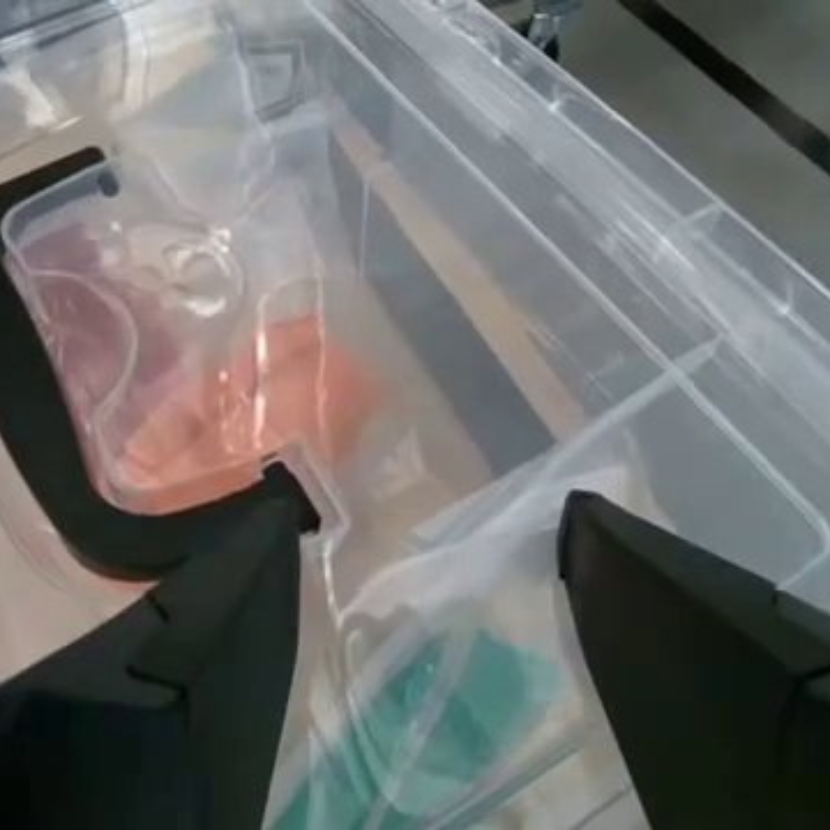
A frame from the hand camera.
What forward advance puts the fingertips level with the black handle at 127,545? I need it in mm. Format: JSON
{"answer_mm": 130}
What's the sideways correction so the jaws line up with the black handle at 127,545? I need it in mm. Format: JSON Use signs: + is right.
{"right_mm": -91}
To aim straight at the black handle at 127,545, how far up or down in the gripper's own frame should the gripper travel? I need it in mm. Format: JSON Positive means down.
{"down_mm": 77}
